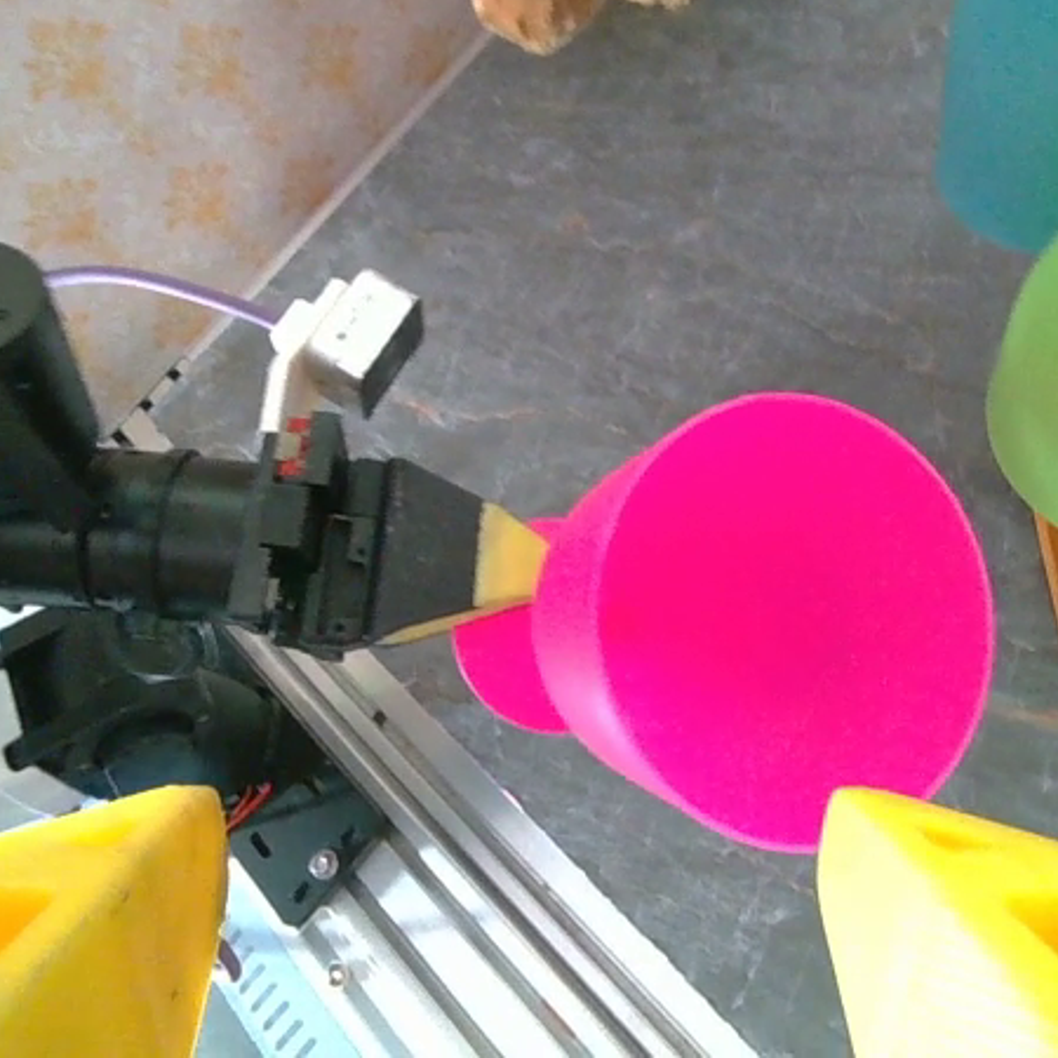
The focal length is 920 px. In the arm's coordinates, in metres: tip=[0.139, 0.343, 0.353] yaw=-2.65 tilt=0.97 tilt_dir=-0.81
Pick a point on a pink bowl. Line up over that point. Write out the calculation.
Pink bowl: at (765, 600)
Where the gripper would land: (823, 914)
Error right in the picture ≈ 0.014 m (measured in the arm's xy plane; from this camera angle, the point appears left of the landing spot)
Error up in the picture ≈ 0.063 m
Picture right, in the arm's axes = (cos(yaw), sin(yaw)) = (cos(-2.65), sin(-2.65)) = (-0.882, -0.472)
Picture up, in the arm's axes = (-sin(yaw), cos(yaw)) = (0.472, -0.882)
Move = error right × picture right + error up × picture up = 0.014 × (-0.882, -0.472) + 0.063 × (0.472, -0.882) = (0.017, -0.062) m
New position = tip + move = (0.139, 0.343) + (0.017, -0.062) = (0.156, 0.281) m
Distance to move = √(0.017² + (-0.062)²) = 0.064 m
Lined up already (within 0.02 m)? 0.064 ≥ 0.02, so no
